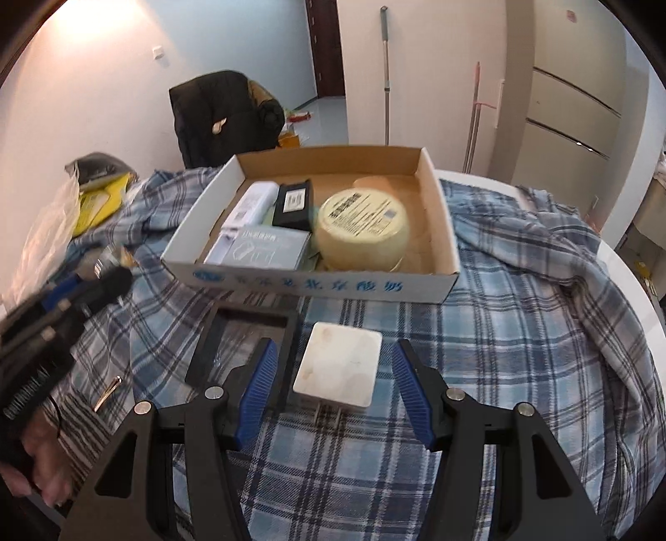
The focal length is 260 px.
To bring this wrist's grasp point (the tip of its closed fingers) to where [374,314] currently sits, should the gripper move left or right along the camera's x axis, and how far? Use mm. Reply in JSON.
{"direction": "right", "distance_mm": 30}

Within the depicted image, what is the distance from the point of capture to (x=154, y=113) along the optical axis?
3.918 feet

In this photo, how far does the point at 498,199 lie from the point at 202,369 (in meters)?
0.353

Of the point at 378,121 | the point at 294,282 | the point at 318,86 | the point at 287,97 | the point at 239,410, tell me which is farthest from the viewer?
the point at 318,86

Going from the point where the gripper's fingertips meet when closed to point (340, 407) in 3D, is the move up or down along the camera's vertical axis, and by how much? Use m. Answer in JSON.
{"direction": "down", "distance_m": 0.040}

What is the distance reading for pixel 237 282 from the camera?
19.4 centimetres

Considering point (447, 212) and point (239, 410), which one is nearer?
point (239, 410)

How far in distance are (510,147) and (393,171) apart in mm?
1117

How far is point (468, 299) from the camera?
0.602ft

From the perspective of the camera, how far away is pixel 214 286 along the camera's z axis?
208 millimetres

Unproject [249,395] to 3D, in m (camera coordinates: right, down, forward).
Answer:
(-0.028, 0.040, 0.078)

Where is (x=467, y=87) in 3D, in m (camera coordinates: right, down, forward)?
(0.753, -1.056, 0.974)

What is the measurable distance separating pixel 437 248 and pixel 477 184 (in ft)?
0.569

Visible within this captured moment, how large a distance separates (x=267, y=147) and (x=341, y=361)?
1461mm

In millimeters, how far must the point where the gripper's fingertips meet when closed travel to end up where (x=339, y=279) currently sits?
55

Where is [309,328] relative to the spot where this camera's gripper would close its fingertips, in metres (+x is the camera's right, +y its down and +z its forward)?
(-0.018, 0.001, 0.055)

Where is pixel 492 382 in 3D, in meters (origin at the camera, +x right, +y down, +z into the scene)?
(0.111, 0.072, 0.141)

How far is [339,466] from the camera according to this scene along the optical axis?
121 mm

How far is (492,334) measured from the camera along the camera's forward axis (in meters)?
0.163

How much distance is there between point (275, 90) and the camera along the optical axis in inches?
96.59

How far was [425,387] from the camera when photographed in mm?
80

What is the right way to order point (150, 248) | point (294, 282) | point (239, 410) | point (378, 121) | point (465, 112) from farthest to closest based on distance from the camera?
point (378, 121)
point (465, 112)
point (150, 248)
point (294, 282)
point (239, 410)

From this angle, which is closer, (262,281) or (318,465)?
(318,465)

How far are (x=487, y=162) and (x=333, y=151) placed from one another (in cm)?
150.8

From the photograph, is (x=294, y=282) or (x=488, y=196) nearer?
(x=294, y=282)

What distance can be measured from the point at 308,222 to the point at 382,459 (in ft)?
0.614

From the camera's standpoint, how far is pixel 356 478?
0.379ft
